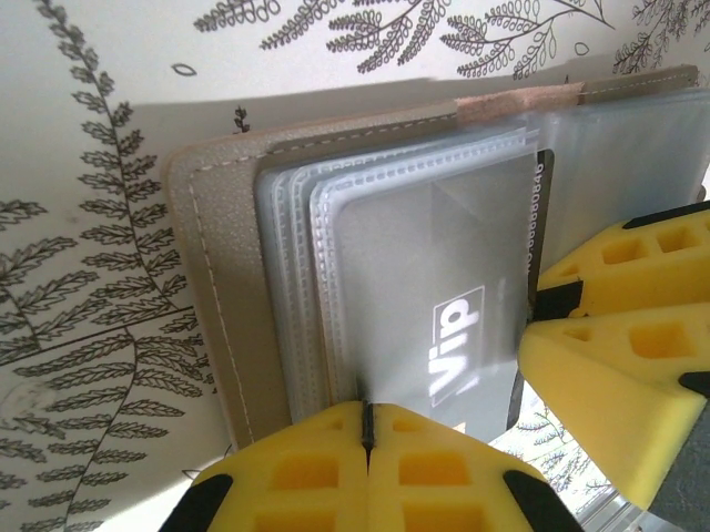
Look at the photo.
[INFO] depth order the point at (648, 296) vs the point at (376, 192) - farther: The point at (648, 296).
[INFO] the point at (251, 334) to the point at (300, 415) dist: 2.2 cm.
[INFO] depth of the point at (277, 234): 7.2 cm.
